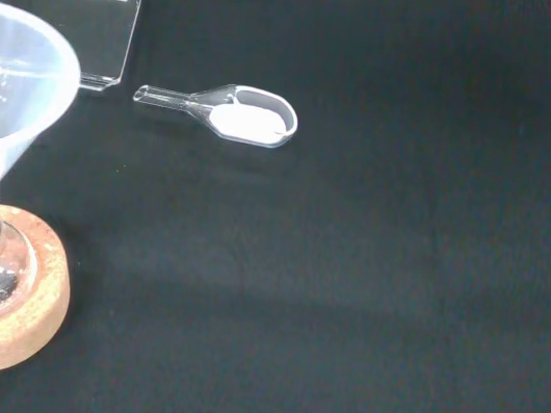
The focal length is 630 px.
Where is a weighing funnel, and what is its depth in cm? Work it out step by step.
Pixel: (240, 115)
Edge pixels: (135, 92), (297, 125)
Size in the image = √((297 - 135)² + (125 - 92)²) = 165 px
True size ≈ 11.0 cm
Depth = focal length × true size / size in the image = 630 × 11.0 / 165 = 42.0 cm
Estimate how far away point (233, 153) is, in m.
0.410
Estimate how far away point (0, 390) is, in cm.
31.0
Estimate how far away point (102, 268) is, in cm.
35.2
